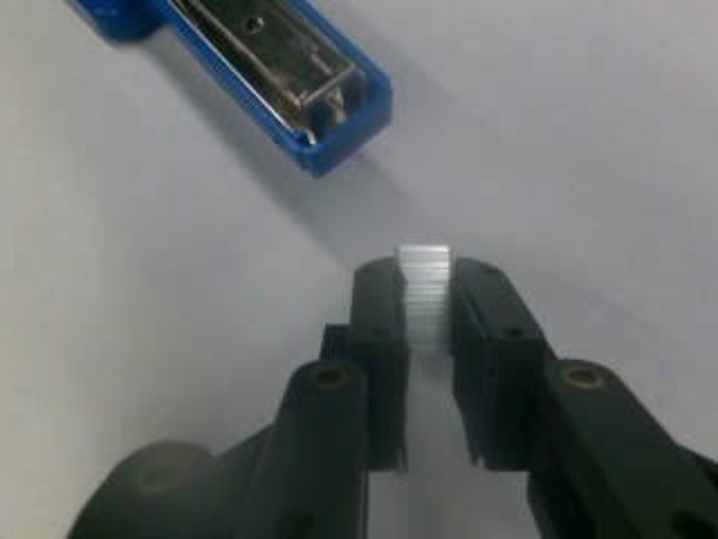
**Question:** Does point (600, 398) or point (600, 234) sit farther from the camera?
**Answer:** Point (600, 234).

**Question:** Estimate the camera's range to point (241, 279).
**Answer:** Approximately 12.8 centimeters.

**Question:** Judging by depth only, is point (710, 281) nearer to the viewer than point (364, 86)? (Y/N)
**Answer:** N.

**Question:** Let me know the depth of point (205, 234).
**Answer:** Approximately 13.2 centimeters.

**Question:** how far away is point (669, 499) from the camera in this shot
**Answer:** Approximately 4.5 centimeters.

